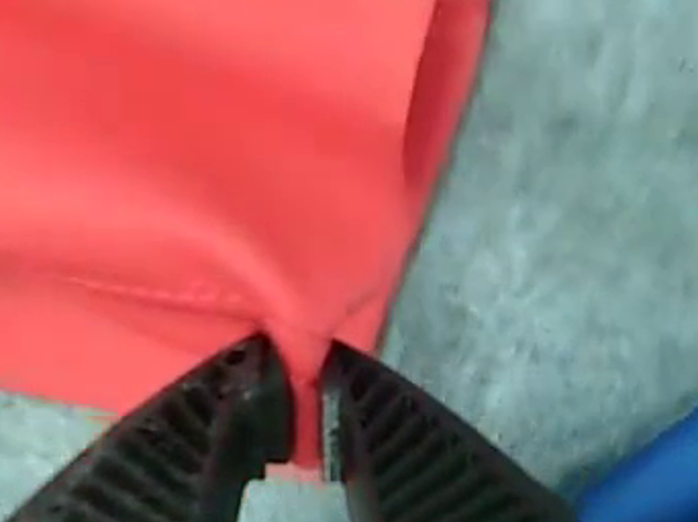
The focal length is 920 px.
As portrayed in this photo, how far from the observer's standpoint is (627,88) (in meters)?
0.175

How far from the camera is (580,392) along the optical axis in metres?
0.195

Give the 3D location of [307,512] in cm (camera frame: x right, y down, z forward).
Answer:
(-0.9, 5.5, 20.2)

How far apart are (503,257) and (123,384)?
0.077 m

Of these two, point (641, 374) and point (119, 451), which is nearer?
point (119, 451)

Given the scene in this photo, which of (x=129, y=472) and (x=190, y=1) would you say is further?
(x=190, y=1)

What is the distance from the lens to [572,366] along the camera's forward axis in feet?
0.634

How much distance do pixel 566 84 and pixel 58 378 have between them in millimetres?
111

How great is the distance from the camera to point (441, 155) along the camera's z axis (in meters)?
0.173

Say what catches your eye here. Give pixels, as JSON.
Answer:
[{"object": "red shirt", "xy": [96, 49]}]

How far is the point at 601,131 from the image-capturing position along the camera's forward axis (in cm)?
17.7

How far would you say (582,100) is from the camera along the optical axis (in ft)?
0.575

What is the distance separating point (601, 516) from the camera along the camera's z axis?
0.182m

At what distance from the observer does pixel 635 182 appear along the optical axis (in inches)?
7.11

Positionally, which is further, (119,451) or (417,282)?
(417,282)

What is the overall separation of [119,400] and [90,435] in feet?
0.074

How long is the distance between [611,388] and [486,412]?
2.7cm

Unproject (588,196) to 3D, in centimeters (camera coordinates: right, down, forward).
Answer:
(4.7, -1.3, 18.1)
